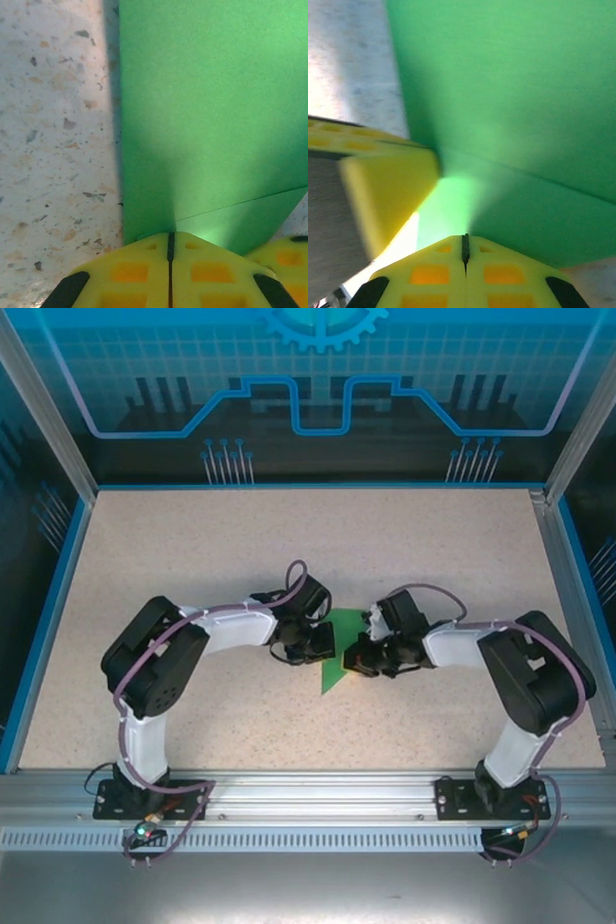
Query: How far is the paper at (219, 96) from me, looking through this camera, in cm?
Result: 7.9
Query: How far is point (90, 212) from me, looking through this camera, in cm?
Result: 7.5
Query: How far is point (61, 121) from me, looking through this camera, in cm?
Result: 6.4
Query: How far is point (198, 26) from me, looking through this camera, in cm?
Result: 6.8
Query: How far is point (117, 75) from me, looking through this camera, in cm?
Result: 6.5
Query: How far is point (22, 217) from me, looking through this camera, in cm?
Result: 6.7
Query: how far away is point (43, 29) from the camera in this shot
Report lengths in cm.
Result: 5.6
